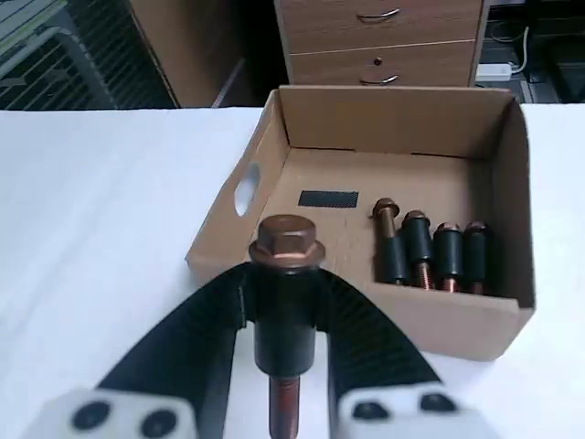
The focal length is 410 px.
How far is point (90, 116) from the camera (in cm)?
52.0
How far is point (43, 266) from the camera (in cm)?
36.3
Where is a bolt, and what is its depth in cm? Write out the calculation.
Location: (286, 240)
Opposite edges: (257, 232), (325, 254)
Span in pixels = sqrt((325 - 257)**2 + (254 - 232)**2) = 71 px
Real span ~ 2.1 cm
Depth = focal length * real span / span in pixels = 410 * 2.1 / 71 = 12.1 cm
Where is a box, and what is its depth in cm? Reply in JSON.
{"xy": [456, 325], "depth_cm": 22.2}
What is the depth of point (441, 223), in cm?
31.5
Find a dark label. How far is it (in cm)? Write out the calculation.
Location: (329, 198)
Opposite edges: (299, 199), (356, 199)
Span in pixels = 356 - 299 = 57 px
Real span ~ 5.0 cm
Depth = focal length * real span / span in pixels = 410 * 5.0 / 57 = 36.0 cm
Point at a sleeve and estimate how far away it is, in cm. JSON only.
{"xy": [284, 319], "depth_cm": 12.2}
